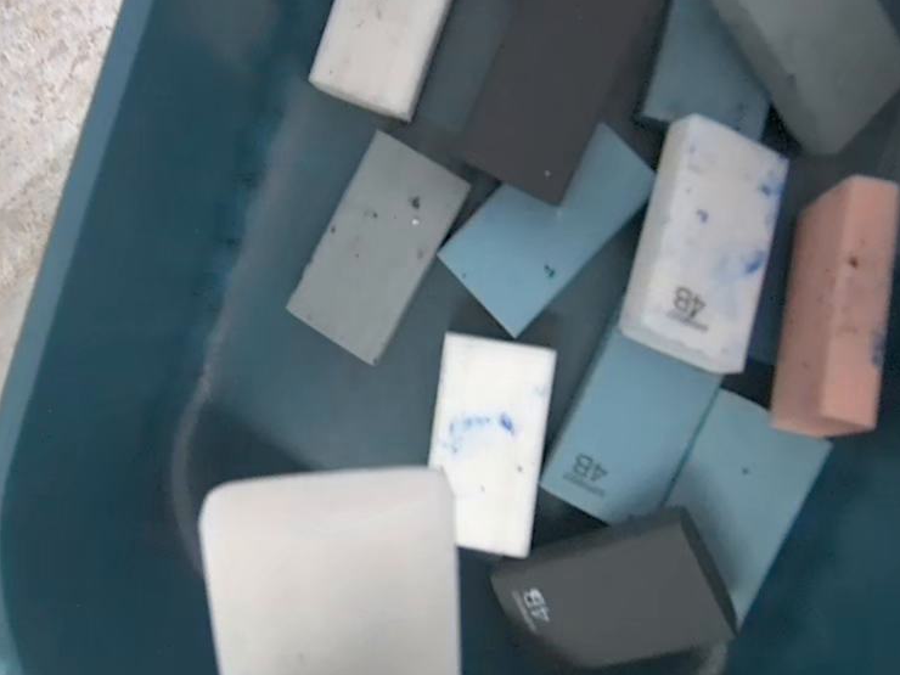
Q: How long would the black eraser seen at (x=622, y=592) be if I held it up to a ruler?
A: Roughly 4.3 cm.
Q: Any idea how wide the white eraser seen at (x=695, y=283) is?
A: Looks like 2.6 cm.
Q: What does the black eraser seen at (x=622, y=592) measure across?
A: That'd be about 2.7 cm.
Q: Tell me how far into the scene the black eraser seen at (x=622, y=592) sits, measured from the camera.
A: Roughly 17.0 cm.
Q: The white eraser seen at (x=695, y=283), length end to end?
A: Maybe 4.5 cm.
